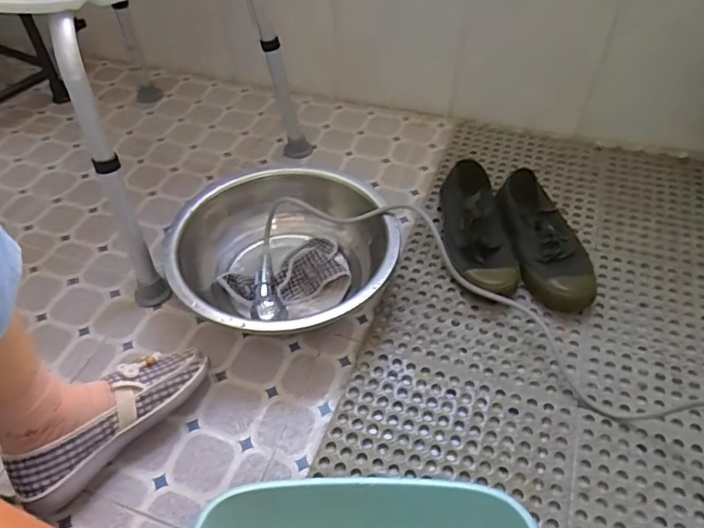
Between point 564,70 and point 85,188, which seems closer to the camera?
point 85,188

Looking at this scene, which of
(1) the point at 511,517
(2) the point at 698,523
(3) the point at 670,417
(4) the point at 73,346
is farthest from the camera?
(4) the point at 73,346

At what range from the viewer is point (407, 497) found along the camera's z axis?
0.512 meters

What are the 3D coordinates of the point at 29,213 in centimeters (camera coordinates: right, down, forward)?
(-58.1, -9.0, 97.4)

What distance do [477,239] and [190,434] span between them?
47.5 cm

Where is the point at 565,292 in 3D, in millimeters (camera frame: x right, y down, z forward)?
(301, 40, 778)

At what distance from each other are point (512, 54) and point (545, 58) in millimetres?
65

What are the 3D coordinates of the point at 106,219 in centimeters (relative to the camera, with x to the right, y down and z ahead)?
(-44.0, -7.9, 97.4)

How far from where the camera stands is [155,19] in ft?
3.694

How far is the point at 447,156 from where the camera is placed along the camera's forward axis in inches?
41.95

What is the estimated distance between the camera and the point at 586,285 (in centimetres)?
79.0

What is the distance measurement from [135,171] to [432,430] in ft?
2.434

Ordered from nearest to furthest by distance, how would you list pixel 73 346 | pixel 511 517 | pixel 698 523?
pixel 511 517
pixel 698 523
pixel 73 346

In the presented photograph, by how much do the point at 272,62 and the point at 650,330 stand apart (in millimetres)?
741

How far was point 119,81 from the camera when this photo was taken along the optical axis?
1287mm

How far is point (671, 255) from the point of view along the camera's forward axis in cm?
87.9

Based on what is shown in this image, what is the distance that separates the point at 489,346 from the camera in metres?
0.760

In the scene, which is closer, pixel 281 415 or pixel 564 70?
pixel 281 415

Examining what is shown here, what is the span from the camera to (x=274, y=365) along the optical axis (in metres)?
0.746

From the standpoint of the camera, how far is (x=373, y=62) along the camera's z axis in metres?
1.203

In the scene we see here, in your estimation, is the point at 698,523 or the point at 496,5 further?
the point at 496,5

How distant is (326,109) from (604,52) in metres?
0.562

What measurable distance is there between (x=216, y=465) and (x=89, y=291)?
37.4 centimetres
